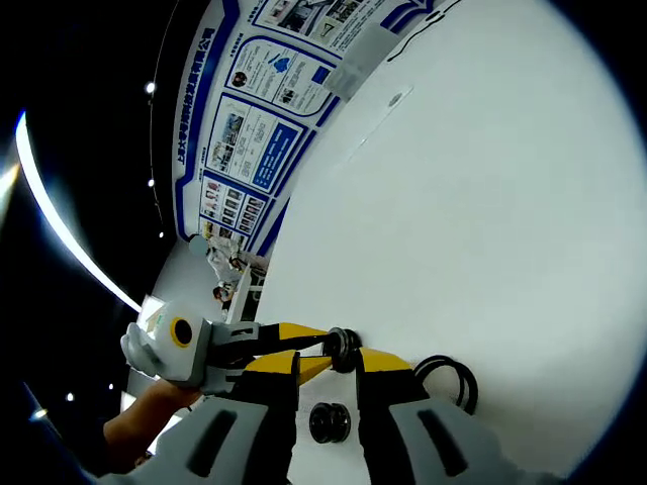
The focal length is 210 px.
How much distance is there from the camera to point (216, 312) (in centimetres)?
365.2

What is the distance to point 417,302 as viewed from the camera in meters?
0.144

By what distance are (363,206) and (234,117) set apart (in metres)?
2.360

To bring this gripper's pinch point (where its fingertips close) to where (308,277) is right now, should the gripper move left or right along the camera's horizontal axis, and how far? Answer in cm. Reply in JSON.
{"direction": "left", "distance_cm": 3.7}

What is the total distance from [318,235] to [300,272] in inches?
3.15

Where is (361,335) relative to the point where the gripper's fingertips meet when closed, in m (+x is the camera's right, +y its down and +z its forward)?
(0.027, 0.016, 0.058)

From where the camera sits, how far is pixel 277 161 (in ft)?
7.746

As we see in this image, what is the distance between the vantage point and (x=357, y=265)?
241mm

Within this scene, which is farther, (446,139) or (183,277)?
(183,277)

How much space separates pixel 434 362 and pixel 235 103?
8.210ft

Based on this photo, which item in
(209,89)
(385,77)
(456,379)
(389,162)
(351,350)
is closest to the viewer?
(456,379)

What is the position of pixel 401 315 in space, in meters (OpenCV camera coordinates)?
(0.057, 0.050, 0.152)

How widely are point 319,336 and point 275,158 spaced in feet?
8.233

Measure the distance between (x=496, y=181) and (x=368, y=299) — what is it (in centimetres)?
15.2

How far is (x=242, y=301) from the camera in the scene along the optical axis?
1872mm

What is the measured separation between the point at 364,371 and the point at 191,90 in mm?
2742

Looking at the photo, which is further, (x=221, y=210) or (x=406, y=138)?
(x=221, y=210)

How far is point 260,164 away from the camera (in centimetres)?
239.2

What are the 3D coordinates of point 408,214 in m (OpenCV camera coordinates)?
(0.077, -0.034, 0.191)

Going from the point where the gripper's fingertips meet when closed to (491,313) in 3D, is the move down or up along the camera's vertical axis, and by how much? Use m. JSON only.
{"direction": "up", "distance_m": 0.027}

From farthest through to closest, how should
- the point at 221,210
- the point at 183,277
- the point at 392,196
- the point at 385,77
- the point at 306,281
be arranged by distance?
the point at 183,277, the point at 221,210, the point at 385,77, the point at 306,281, the point at 392,196

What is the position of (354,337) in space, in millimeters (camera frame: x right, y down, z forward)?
(24, 79, 180)

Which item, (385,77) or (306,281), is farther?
(385,77)

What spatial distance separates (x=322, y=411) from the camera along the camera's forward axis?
14.7cm

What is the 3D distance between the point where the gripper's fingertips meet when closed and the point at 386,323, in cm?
5.7

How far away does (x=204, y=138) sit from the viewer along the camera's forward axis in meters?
2.041

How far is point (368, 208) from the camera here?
0.270 meters
